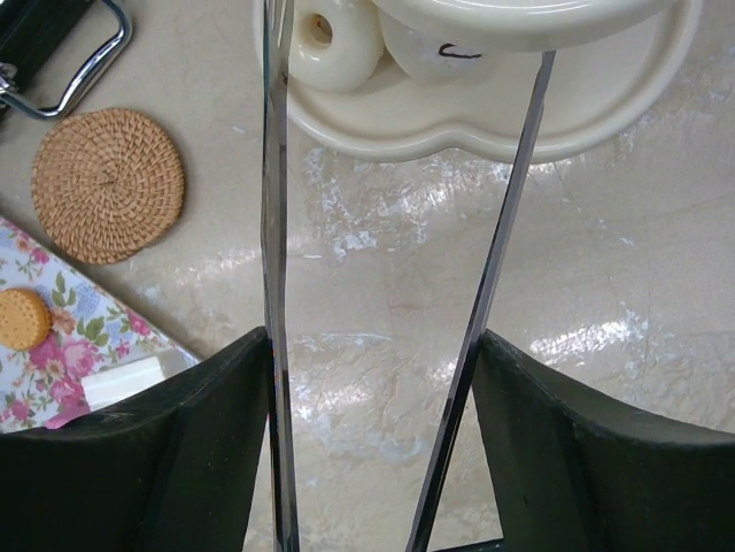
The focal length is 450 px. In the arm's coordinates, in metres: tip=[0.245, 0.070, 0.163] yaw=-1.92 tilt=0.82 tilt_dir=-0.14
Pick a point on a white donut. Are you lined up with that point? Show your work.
White donut: at (333, 40)
Spot straight below the gripper: (423, 292)
Gap right in the picture ≈ -0.043 m
Gap up in the picture ≈ 0.140 m
Picture right, in the arm's axes = (cos(yaw), sin(yaw)) = (cos(-1.92), sin(-1.92)) = (-0.342, -0.940)
Picture up, in the arm's axes = (-sin(yaw), cos(yaw)) = (0.940, -0.342)
Move = gap right × picture right + gap up × picture up = -0.043 × (-0.342, -0.940) + 0.140 × (0.940, -0.342) = (0.146, -0.007) m
Target = tip + move = (0.245, 0.070) + (0.146, -0.007) = (0.391, 0.063) m
Length of the move = √(0.146² + (-0.007)²) = 0.146 m
Lined up (within 0.02 m)? 0.146 ≥ 0.02, so no
